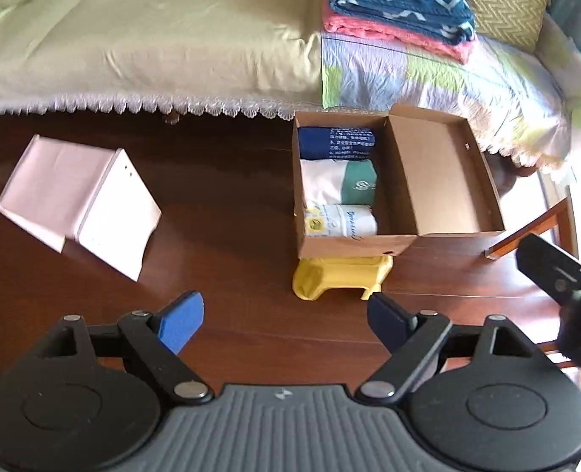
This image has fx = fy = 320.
(1) distance from camera to the covered sofa at <136, 43> (m)?
Solution: approx. 0.566 m
(2) What's the additional depth of the pale pink paper shopping bag at <77, 196> compared with the surface at <505, 334> (m)?
Solution: approx. 0.400 m
(3) Which sits further from the lens, the open cardboard box at <447, 184> or the surface at <238, 345>?
Solution: the surface at <238, 345>
(4) Quick one: depth of the dark wooden table at <243, 209> (m)?
Solution: approx. 0.827 m
(5) Along the viewing direction, how far away is the surface at <449, 15> (m)?
Solution: approx. 0.471 m
